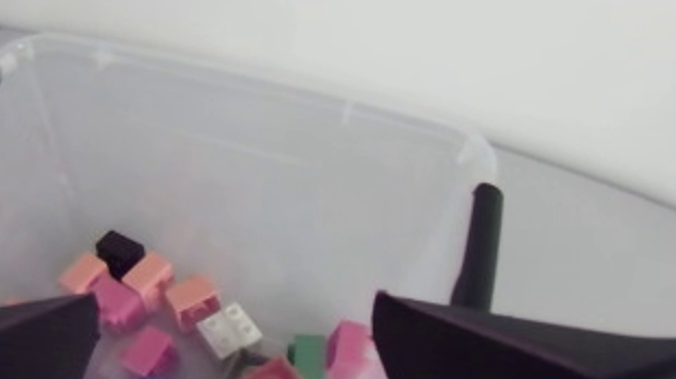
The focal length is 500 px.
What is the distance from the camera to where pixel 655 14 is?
0.367 metres

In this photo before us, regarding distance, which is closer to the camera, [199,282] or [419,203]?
[419,203]

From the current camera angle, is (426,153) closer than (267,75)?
Yes

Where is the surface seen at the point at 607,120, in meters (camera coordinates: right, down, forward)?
(0.281, -0.067, 0.455)

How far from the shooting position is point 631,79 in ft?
1.368

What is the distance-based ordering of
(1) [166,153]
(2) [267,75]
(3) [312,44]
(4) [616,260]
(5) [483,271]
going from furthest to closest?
(2) [267,75] > (3) [312,44] > (4) [616,260] > (1) [166,153] > (5) [483,271]

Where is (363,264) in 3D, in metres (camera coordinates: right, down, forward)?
(0.015, 0.042, 0.277)

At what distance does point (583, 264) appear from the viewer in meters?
0.401

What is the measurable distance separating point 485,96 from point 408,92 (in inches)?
3.22

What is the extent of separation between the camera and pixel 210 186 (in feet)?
0.913

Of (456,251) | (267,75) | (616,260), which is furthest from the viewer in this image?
(267,75)

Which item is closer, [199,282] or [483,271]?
[483,271]

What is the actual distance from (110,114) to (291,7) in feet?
0.920

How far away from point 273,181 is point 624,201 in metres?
0.400

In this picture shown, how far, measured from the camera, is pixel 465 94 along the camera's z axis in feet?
1.629

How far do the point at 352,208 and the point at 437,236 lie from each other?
0.049 meters

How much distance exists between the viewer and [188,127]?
0.257 m

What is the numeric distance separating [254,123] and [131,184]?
109mm

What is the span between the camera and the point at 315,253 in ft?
0.936

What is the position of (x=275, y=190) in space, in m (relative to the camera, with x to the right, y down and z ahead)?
(-0.033, 0.001, 0.265)

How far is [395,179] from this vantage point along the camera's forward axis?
23.8 cm

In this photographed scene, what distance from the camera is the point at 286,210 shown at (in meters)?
0.271
